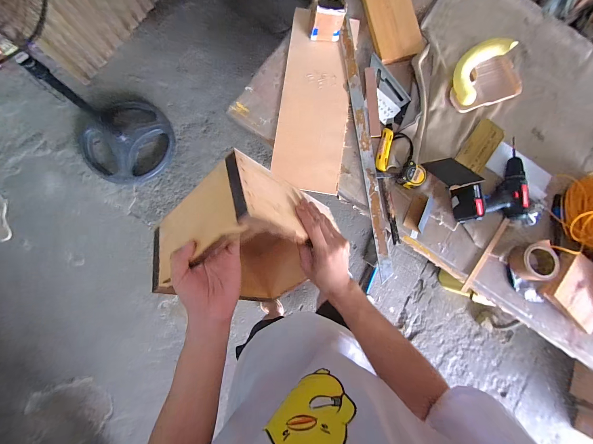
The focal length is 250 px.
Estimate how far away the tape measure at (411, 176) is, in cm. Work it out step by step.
Edges: (419, 164), (405, 188)
Real size: about 7.7 cm
Size in the image = sqrt((419 - 405)^2 + (188 - 164)^2) = 28 px
Depth = focal length * real size / size in the image = 250 * 7.7 / 28 = 68.8 cm
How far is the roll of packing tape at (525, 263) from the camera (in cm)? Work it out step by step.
Edges: (507, 260), (559, 260)
Real size: about 14.6 cm
Size in the image = 559 - 507 = 52 px
Depth = focal length * real size / size in the image = 250 * 14.6 / 52 = 70.2 cm
